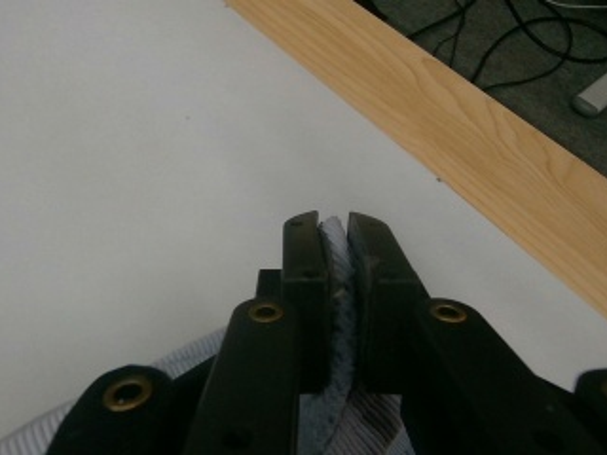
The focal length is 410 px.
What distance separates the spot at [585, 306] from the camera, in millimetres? Around 204 millimetres
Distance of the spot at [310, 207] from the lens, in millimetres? Around 224 millimetres
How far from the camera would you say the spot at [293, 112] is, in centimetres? Around 25.5 centimetres
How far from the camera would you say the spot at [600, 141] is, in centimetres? Around 109.7 centimetres
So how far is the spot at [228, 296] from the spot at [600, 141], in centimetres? Around 124.0 centimetres
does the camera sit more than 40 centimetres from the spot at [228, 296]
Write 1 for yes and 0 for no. 0
